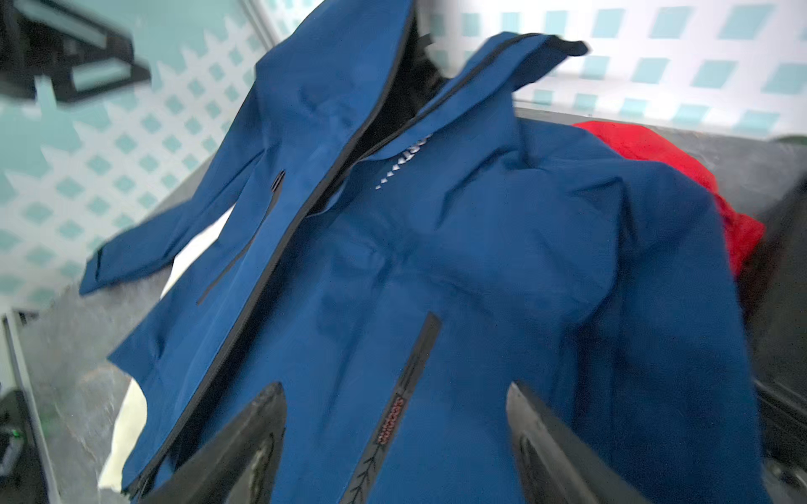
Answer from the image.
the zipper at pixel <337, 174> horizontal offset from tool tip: 5.6 cm left.
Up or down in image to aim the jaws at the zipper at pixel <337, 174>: Up.
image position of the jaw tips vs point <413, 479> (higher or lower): Higher.
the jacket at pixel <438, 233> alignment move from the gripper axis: 3.8 cm right and 2.6 cm down.
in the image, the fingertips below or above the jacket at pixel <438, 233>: Below.
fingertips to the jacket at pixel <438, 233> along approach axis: 18.8 cm.
